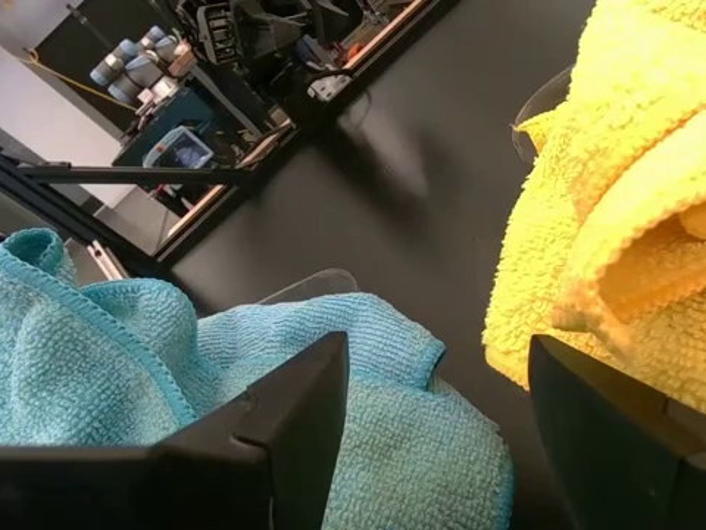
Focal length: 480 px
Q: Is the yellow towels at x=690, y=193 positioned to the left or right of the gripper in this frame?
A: right
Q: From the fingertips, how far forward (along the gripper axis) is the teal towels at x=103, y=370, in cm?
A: ~1.7 centimeters
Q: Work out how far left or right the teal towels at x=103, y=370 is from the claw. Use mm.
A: 92 millimeters left
